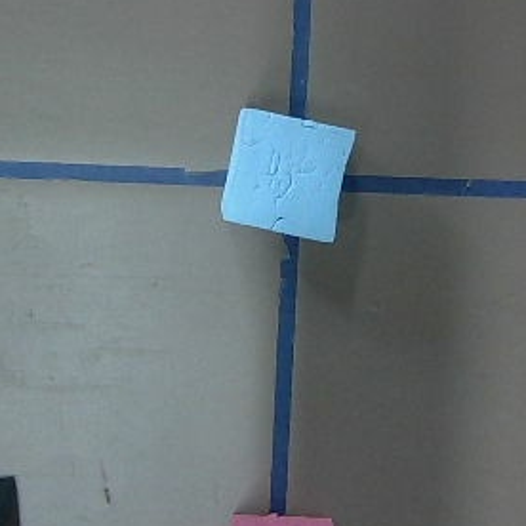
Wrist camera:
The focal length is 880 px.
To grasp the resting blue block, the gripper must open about six centimetres.
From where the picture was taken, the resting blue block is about forty-six centimetres away.
